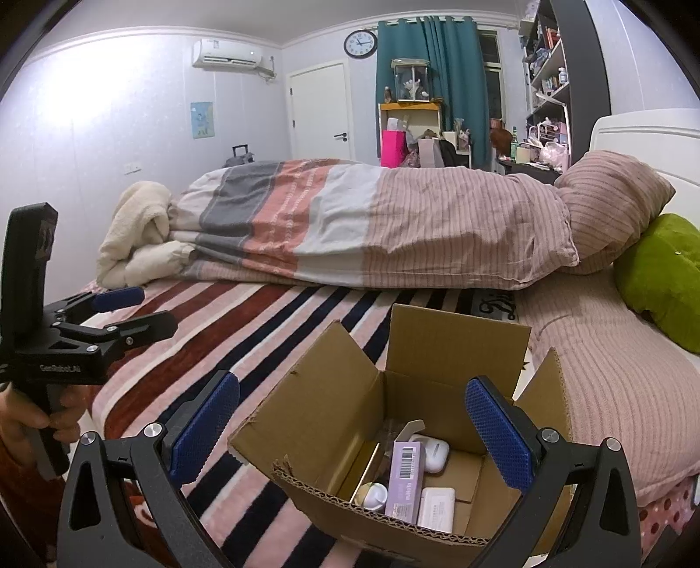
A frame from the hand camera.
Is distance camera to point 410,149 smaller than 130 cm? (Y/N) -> N
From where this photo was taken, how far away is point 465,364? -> Around 22.2 cm
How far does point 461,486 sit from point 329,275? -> Around 48.2 cm
